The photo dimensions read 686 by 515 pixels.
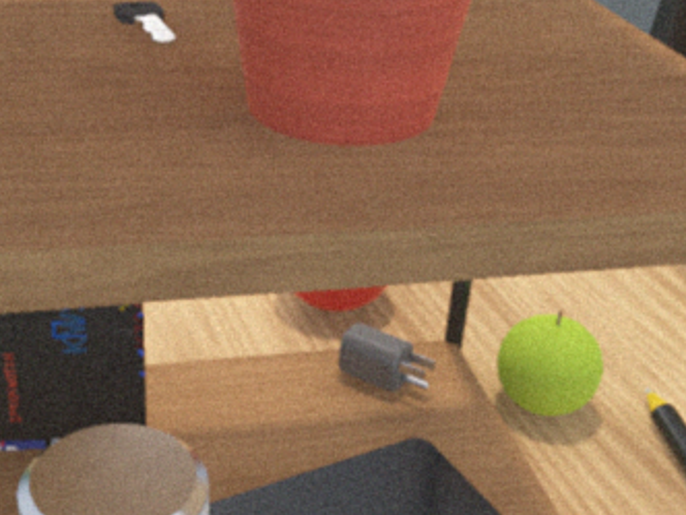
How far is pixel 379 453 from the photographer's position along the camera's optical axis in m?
0.555

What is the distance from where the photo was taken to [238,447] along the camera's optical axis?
56.3 cm

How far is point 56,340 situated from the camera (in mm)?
516

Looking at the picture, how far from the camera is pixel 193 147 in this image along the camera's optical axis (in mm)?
306

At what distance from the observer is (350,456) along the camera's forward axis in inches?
22.22

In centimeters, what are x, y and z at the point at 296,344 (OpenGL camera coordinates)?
(-3.1, -5.7, -68.4)

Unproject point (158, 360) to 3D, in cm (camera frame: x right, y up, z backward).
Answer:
(-11.8, -6.6, -65.6)

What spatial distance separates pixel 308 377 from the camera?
624 millimetres

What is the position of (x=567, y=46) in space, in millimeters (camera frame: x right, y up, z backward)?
(87, 82, -414)

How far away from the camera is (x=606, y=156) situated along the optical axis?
321mm

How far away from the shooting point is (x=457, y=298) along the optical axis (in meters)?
0.651

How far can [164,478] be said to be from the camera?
359mm
